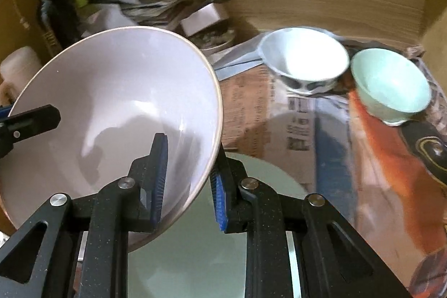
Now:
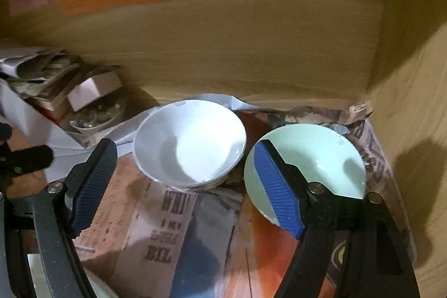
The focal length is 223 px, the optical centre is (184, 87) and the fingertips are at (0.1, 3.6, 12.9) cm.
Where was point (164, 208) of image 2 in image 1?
[291, 109]
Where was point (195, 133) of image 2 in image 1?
[304, 53]
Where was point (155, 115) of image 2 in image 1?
[270, 36]
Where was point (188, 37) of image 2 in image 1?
out of view
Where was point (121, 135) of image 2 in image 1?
[237, 55]
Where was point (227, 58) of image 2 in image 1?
out of view
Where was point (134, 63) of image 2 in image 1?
out of view
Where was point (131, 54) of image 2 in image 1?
out of view
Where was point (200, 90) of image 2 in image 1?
[296, 23]
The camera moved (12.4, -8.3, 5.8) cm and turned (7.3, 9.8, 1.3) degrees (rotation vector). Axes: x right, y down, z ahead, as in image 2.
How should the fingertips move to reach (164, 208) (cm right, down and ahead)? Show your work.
Match in image 1: (291, 109)
Lens distortion: too large to triangulate
Depth by eye ≈ 24.2 cm
Right of the camera ≈ -2.5 cm
Down from the camera ≈ 14.8 cm
Offset = (right, down, depth) - fingertips = (-2.5, 14.8, 24.2) - (0.1, 3.6, 12.9) = (-2.6, 11.2, 11.3) cm
Is that point where the fingertips would close? no
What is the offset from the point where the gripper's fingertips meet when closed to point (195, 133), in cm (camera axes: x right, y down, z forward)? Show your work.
Match in image 1: (304, 53)
Lens distortion: too large to triangulate
Depth by eye ≈ 32.8 cm
Right of the camera ≈ 1.7 cm
Down from the camera ≈ 6.9 cm
Offset = (right, down, depth) - fingertips = (1.7, 6.9, 32.8) - (0.1, 3.6, 12.9) = (1.6, 3.3, 19.9) cm
Is that point where the fingertips would close? no
